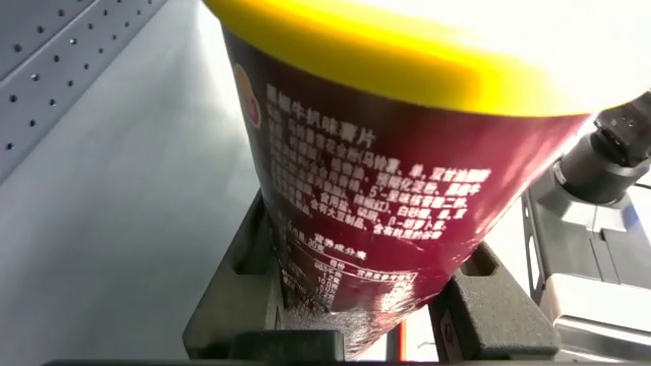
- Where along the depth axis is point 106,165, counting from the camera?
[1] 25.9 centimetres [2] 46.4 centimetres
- 1
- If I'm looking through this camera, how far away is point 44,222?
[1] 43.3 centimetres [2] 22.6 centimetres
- 2
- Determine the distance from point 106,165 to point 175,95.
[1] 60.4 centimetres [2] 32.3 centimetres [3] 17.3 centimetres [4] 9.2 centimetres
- 4
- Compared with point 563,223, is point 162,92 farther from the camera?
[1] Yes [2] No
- 2
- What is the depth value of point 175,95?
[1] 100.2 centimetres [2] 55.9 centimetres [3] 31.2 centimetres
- 3
